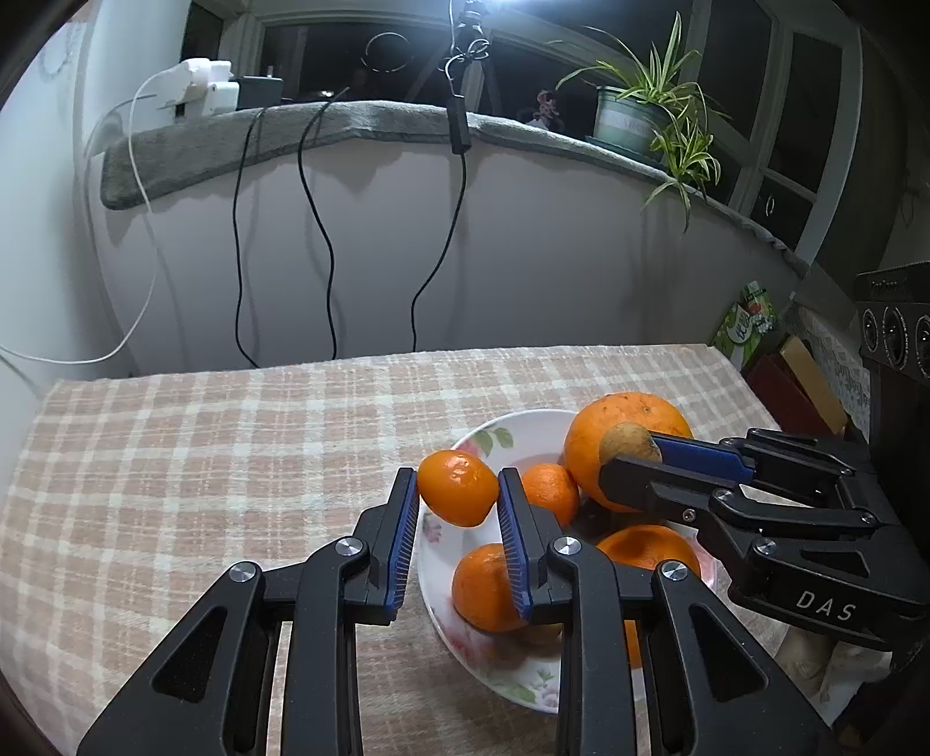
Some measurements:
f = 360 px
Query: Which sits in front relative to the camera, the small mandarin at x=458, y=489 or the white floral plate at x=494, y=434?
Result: It's the small mandarin.
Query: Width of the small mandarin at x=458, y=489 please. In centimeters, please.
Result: It measures about 2.8cm.
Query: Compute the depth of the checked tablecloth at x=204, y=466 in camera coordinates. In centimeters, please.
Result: About 18.3cm.
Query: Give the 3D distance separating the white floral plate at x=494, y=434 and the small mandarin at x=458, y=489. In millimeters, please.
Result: About 101mm.
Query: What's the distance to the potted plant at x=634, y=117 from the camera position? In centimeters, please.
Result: It's roughly 38.3cm from the lens.
